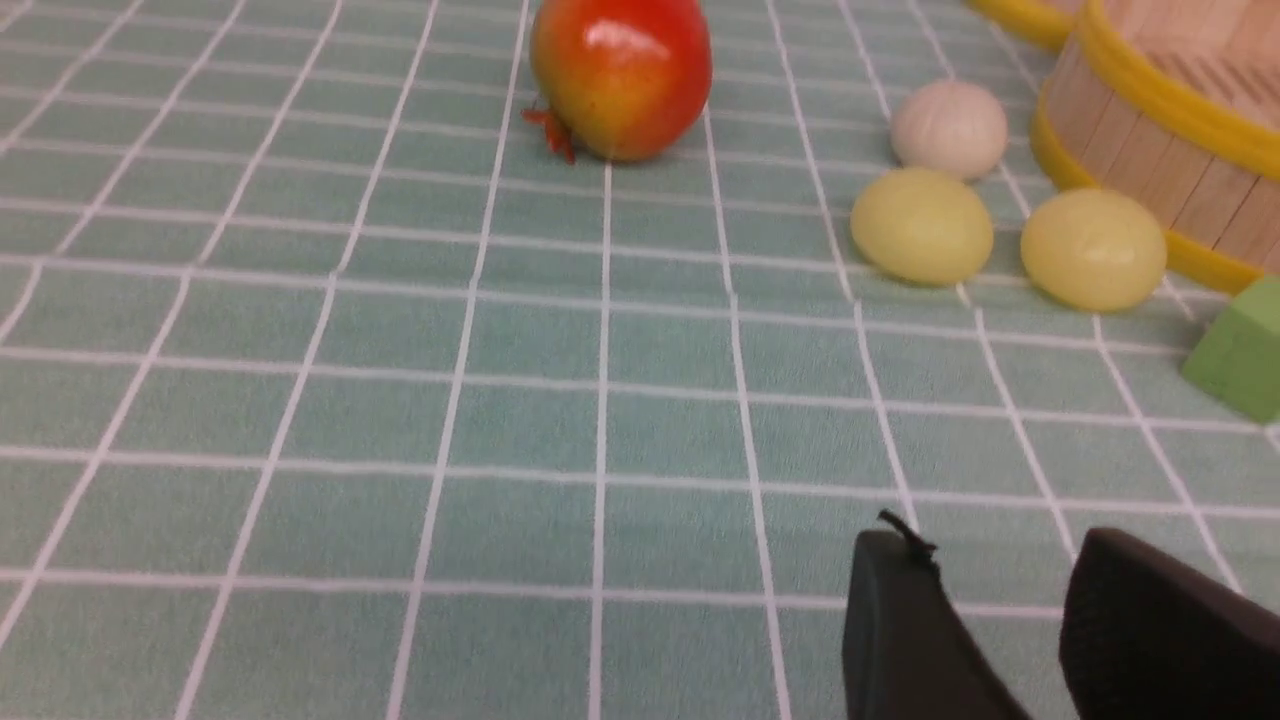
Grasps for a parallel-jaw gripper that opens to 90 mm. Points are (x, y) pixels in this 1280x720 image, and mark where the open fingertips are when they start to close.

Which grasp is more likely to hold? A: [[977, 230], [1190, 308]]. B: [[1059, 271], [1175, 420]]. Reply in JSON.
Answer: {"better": "A", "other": "finger_hits_object"}

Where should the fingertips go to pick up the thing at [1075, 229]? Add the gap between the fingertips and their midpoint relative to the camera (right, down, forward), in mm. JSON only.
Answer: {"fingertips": [[990, 233], [1173, 314]], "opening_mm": 77, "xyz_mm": [179, -41, 374]}

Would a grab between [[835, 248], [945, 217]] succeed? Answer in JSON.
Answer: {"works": true}

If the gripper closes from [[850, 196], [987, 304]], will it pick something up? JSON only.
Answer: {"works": true}

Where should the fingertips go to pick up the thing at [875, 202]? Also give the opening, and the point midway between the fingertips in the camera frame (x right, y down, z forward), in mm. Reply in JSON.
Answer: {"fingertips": [[823, 217], [1008, 280]], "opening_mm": 79, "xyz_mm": [111, -51, 374]}

